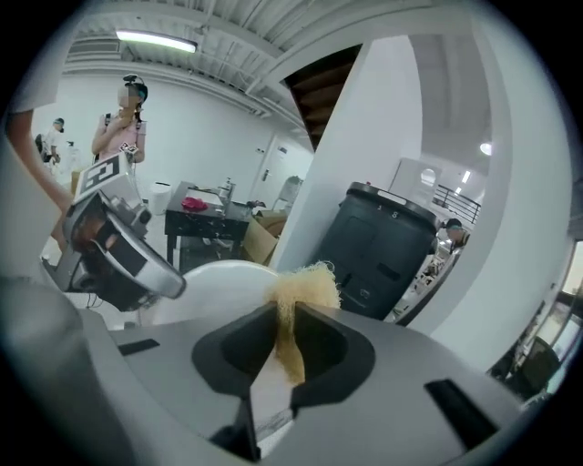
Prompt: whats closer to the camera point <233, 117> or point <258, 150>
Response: point <233, 117>

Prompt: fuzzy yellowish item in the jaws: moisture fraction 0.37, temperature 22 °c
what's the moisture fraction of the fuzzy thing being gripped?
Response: 0.37

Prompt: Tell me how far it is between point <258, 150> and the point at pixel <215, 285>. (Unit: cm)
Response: 347.1

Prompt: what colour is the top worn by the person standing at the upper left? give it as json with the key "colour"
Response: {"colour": "pink"}

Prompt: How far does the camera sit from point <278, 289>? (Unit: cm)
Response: 11.6

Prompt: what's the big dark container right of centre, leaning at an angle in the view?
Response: a trash bin

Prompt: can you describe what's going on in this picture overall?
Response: it's a fisheye view from a gripper whose dark jaws are holding a fuzzy yellowish piece of material, with another handheld gripper-like device off to the left. the room has white walls and exposed ceiling beams, with a black desk and a big dark bin further back. a person in pink stands in the background on the left.

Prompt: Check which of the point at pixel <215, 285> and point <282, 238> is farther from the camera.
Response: point <282, 238>

